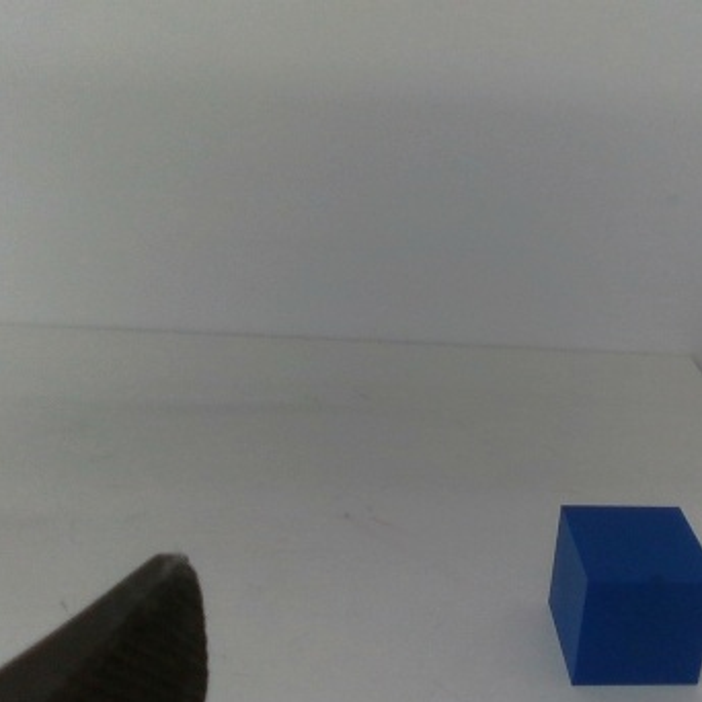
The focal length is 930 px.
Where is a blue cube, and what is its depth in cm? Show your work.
Location: (631, 598)
Edges: (635, 505), (635, 684)
Span in pixels = 684 − 505 = 179 px
True span ≈ 6.8 cm
Distance = focal length × true span ÷ span in pixels = 930 × 6.8 ÷ 179 = 35.3 cm
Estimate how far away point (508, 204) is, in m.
0.617
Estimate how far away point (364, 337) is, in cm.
65.7
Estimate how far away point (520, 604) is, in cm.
40.0
